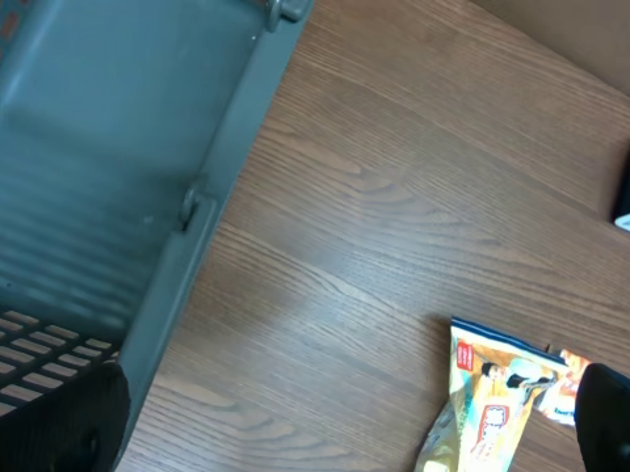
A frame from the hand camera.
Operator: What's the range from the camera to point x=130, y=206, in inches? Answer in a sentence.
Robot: Point x=130, y=206 has a depth from the camera of 17.6 in.
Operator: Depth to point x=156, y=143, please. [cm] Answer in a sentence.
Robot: Point x=156, y=143 lies at roughly 45.3 cm from the camera.
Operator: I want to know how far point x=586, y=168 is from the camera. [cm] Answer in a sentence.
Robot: Point x=586, y=168 is at a depth of 50.9 cm.
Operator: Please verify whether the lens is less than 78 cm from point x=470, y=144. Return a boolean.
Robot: true
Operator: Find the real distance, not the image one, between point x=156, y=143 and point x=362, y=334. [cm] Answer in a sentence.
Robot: Measured in 3D, the distance from point x=156, y=143 to point x=362, y=334 is 29.8 cm.
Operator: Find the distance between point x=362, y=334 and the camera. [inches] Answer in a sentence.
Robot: Measured from the camera, point x=362, y=334 is 18.3 in away.
